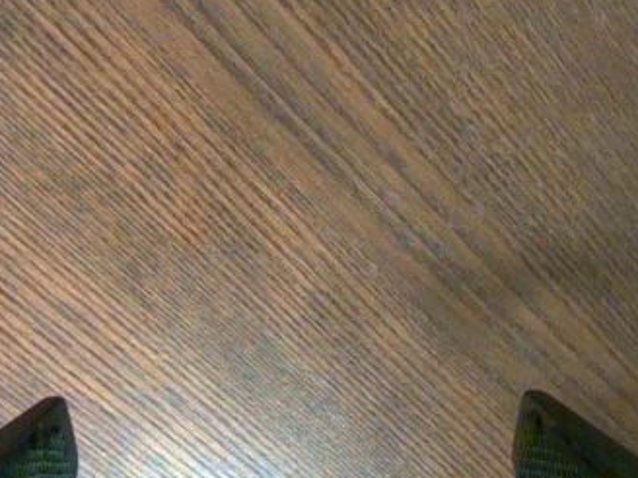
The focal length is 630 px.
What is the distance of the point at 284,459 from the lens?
0.554 feet

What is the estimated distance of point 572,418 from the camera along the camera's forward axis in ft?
0.275

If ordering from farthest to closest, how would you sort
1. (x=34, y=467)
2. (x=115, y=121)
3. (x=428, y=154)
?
(x=428, y=154) > (x=115, y=121) > (x=34, y=467)

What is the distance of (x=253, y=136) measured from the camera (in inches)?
5.81

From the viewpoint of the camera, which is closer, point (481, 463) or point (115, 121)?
point (115, 121)

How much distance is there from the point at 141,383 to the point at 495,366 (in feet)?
0.314

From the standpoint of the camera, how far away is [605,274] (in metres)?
0.183

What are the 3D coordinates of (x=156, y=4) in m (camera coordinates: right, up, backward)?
(-0.036, 0.052, -0.135)

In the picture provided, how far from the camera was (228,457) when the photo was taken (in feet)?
0.540

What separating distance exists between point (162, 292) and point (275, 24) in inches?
2.68

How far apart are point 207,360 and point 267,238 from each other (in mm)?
34

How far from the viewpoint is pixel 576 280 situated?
0.593ft

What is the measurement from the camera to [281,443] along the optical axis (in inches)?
6.60

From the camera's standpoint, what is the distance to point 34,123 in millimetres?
134

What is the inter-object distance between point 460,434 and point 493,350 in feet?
0.084

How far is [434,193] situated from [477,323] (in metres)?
0.039

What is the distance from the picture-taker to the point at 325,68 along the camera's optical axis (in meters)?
0.148

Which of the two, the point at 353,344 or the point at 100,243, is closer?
the point at 100,243

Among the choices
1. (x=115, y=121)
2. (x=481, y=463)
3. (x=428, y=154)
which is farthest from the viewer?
(x=481, y=463)

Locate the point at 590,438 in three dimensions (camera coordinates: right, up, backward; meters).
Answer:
(0.033, -0.024, -0.079)

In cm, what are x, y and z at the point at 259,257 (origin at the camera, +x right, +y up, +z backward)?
(-1.5, -0.4, -15.5)

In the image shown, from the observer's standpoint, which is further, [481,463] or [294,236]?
[481,463]
